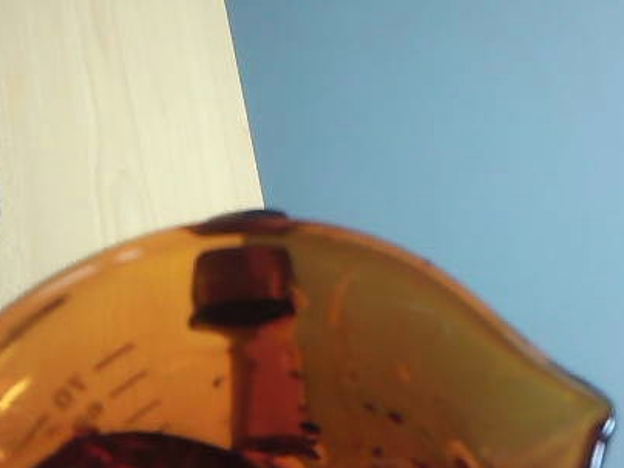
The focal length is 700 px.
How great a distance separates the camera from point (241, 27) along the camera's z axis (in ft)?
2.17

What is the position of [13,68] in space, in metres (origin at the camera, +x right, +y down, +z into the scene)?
(-0.164, -0.091, 0.392)

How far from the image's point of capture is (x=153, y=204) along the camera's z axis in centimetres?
48.0

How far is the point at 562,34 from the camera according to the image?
55.8 cm

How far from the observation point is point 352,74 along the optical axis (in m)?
0.62

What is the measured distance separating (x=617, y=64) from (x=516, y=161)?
108mm

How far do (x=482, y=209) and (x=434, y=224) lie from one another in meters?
0.04

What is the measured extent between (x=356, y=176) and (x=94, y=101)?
0.24 metres

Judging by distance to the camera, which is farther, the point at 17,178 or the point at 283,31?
the point at 283,31

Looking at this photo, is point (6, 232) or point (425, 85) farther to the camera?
point (425, 85)

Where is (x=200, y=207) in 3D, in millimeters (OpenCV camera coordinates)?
(-84, -20, 534)

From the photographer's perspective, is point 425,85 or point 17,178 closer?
point 17,178

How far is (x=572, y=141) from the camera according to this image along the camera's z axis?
55.5cm

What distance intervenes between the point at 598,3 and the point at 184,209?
1.194 ft

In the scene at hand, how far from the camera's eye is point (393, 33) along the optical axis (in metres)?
0.61

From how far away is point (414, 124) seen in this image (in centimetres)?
60.0

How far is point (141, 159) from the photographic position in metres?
0.48

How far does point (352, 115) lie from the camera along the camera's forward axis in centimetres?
62.0

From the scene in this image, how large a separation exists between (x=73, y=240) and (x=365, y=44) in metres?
0.33

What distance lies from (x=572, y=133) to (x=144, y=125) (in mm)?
332

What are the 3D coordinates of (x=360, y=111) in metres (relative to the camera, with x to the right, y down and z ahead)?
(0.043, -0.108, 0.617)
